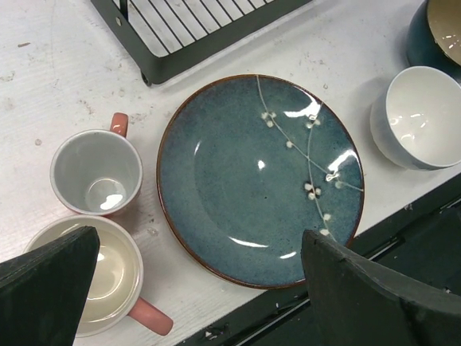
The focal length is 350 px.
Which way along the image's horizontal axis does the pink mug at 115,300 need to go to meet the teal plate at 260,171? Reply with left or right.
Right
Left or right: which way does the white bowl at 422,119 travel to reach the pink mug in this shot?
Left
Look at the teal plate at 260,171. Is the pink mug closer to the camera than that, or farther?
Closer
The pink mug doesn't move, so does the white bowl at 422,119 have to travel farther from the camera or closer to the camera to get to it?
Closer
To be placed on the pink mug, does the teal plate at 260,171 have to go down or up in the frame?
Down
